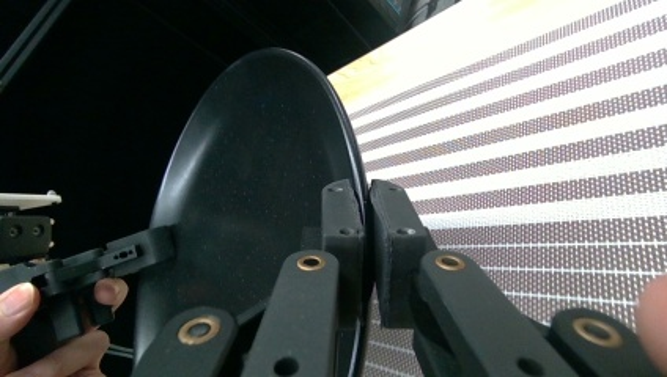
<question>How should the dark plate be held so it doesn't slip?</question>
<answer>Firmly by the rim, from both sides.</answer>
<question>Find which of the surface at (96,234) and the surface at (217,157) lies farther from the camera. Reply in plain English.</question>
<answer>That would be the surface at (96,234).</answer>
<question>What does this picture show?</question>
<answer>A black gripper pinches the edge of a dark plate beside a striped woven mat, while another gripper, held by a hand, touches the plate from the left.</answer>
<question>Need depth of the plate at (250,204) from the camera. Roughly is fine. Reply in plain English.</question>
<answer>Roughly 19 cm.</answer>
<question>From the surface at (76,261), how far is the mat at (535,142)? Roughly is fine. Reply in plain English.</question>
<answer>I'd say 29 cm.</answer>
